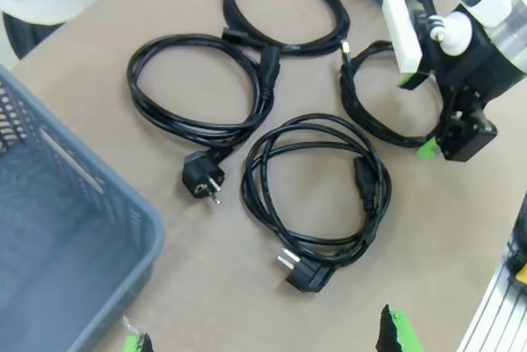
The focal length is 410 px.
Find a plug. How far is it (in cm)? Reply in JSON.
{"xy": [308, 275], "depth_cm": 37.4}
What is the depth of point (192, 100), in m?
0.42
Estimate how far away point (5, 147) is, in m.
0.34
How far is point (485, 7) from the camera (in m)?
0.27
